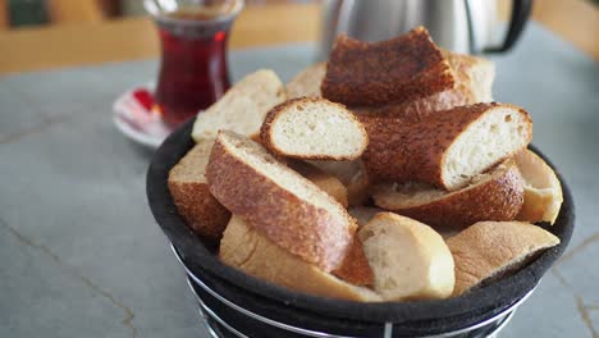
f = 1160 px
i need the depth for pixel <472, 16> 82.0 cm
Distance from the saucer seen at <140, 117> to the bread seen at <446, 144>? 29.8 cm
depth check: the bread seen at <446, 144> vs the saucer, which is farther The saucer
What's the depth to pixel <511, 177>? 55.6 cm
